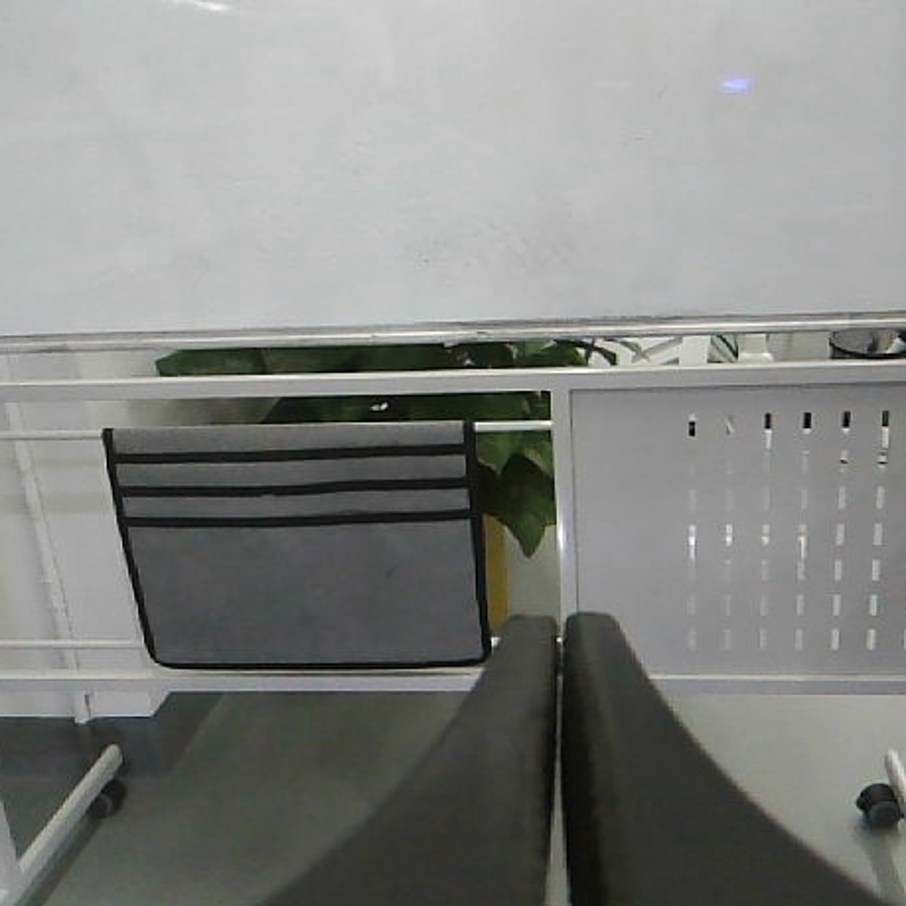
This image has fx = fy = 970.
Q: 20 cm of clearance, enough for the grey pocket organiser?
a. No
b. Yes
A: a. No
